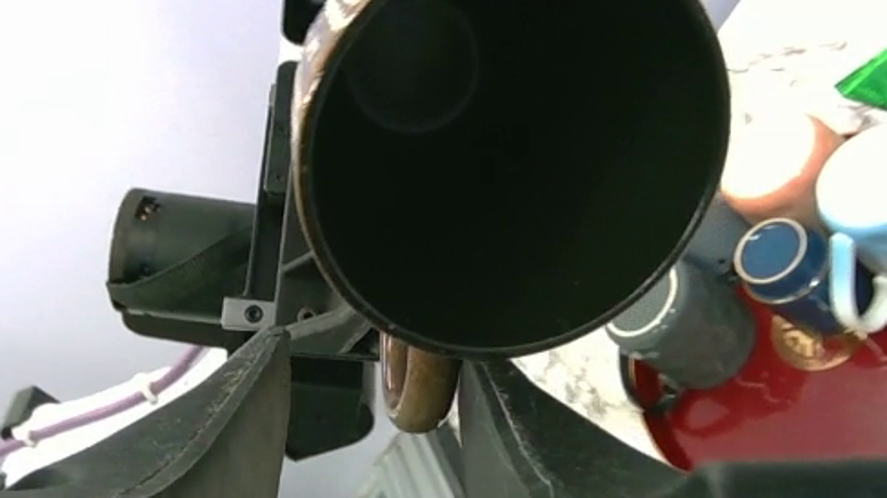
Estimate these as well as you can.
To grasp the mug at column 789, row 266, the gripper must open about 5.5cm.
The camera is separated from the handle at column 842, row 248 by 44.4cm.
The mug at column 789, row 266 has a depth from the camera of 46.8cm.
